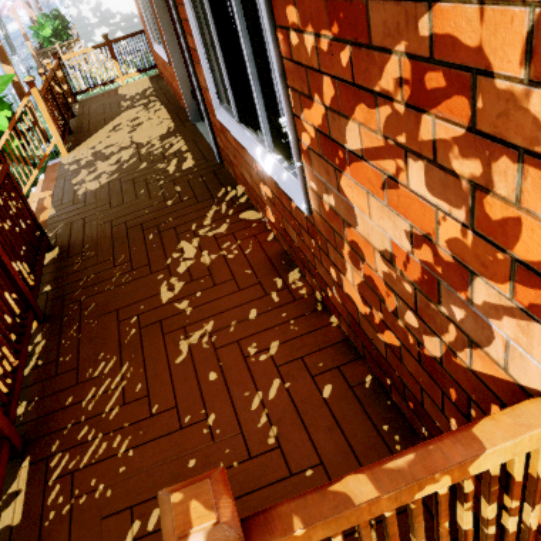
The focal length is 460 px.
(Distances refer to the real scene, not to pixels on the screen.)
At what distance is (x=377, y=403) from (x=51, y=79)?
24.5ft

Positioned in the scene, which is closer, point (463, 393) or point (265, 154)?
point (463, 393)

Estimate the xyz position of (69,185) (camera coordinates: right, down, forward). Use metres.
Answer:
(-2.51, -1.05, 5.28)

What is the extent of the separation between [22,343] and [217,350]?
1287 mm

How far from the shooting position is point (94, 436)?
242 cm

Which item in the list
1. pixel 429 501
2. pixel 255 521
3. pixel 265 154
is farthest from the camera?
pixel 265 154

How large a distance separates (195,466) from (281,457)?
400 mm

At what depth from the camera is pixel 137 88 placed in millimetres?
8574

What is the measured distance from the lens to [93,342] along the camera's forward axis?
2.98 meters

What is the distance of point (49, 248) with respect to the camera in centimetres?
404

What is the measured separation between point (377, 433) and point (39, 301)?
8.85 ft

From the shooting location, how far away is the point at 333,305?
266 centimetres

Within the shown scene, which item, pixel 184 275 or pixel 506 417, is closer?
pixel 506 417

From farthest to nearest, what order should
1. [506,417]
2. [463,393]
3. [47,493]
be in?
1. [47,493]
2. [463,393]
3. [506,417]

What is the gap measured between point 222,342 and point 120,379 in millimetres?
644

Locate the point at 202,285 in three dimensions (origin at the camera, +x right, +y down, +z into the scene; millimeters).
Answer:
(-499, 93, 3227)

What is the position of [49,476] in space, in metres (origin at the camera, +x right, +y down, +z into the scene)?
(-1.12, 1.02, 2.28)

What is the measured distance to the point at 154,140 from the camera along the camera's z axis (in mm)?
5897

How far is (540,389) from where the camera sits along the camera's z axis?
1165 millimetres

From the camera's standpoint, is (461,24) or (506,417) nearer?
(461,24)

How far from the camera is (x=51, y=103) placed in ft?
21.0

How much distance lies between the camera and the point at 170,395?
2535 millimetres

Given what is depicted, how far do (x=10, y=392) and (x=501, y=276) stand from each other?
2.54m
